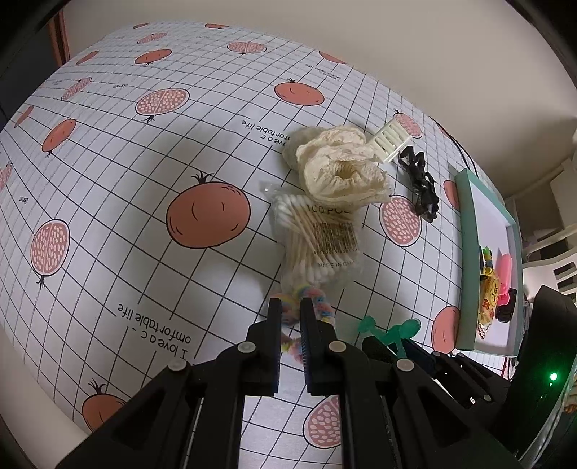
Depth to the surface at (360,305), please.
7.2 in
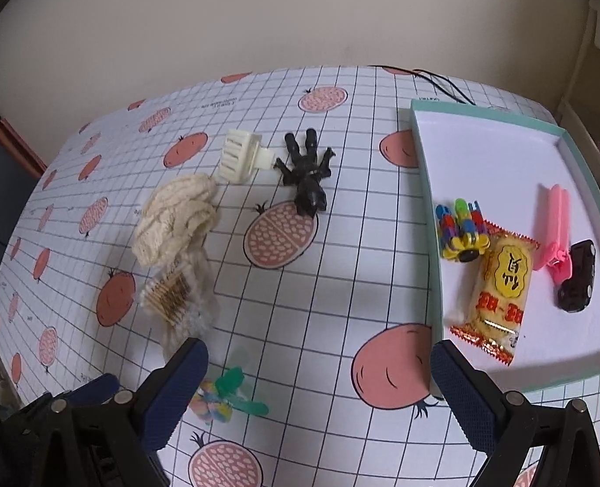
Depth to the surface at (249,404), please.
6.7 in
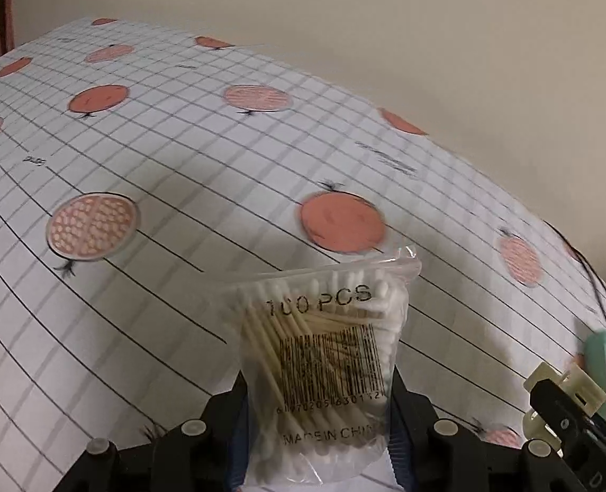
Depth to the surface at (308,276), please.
4.3 in
